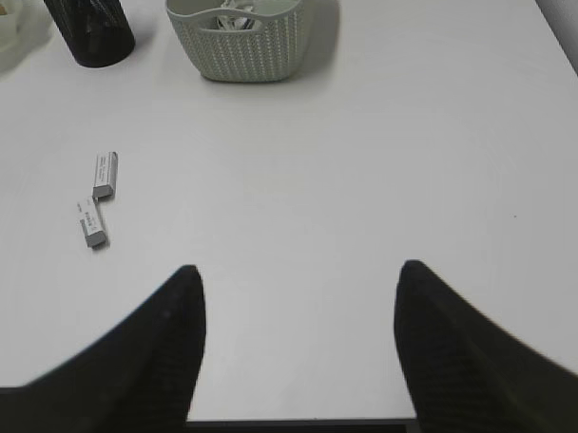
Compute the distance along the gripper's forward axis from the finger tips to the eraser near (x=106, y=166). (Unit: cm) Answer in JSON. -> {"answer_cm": 33.4}
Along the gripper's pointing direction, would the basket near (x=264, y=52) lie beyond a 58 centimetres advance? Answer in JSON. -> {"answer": false}
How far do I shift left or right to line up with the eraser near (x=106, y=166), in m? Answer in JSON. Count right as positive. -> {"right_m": -0.183}
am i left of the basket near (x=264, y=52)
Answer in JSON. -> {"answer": false}
